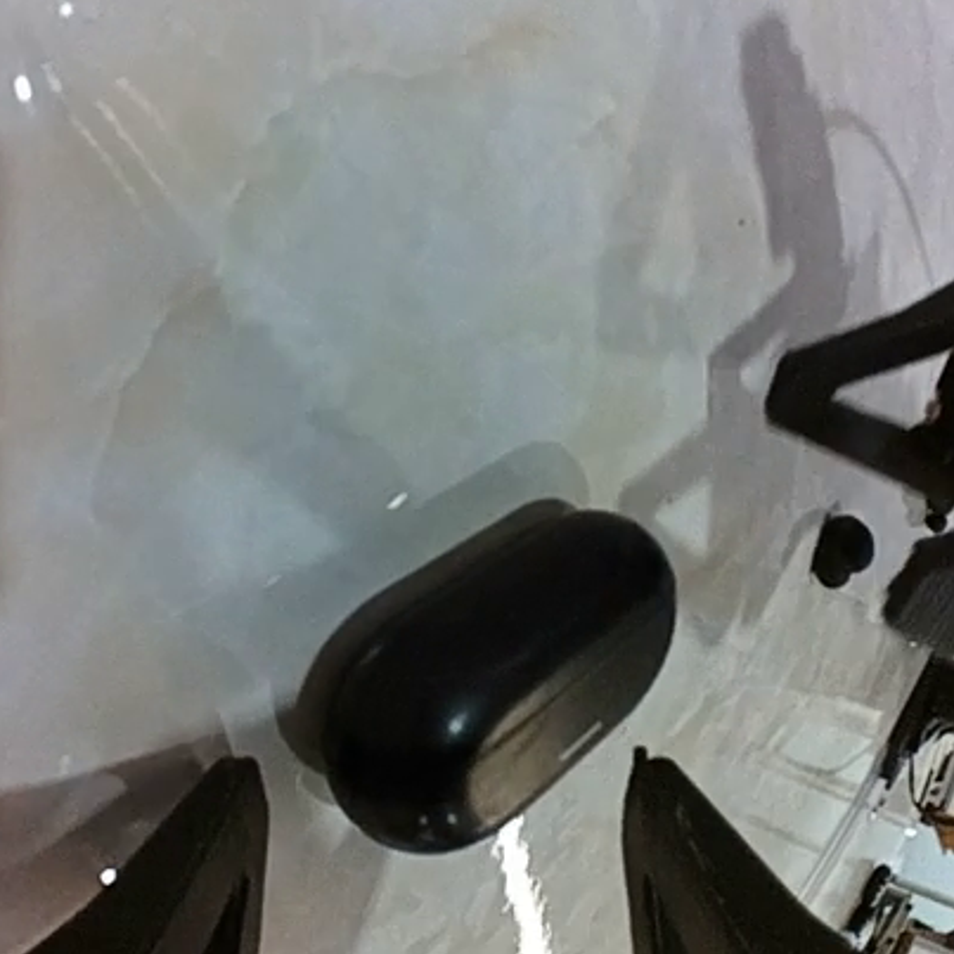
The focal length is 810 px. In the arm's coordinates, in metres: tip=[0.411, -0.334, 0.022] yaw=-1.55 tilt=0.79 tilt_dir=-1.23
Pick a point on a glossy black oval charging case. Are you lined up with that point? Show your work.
Glossy black oval charging case: pixel (498, 661)
Going straight down, the gripper lands at: (442, 799)
Gap right in the image ≈ 0.012 m
Gap up in the image ≈ 0.015 m
Image right, in the arm's axes = (cos(yaw), sin(yaw)) = (cos(-1.55), sin(-1.55)) = (0.021, -1.000)
Image up, in the arm's axes = (-sin(yaw), cos(yaw)) = (1.000, 0.021)
Move = gap right × image right + gap up × image up = 0.012 × (0.021, -1.000) + 0.015 × (1.000, 0.021) = (0.015, -0.012) m
New position = tip + move = (0.411, -0.334) + (0.015, -0.012) = (0.426, -0.346) m
Distance to move = √(0.015² + (-0.012)²) = 0.019 m
Lined up (within 0.02 m)? 0.019 < 0.02, so yes
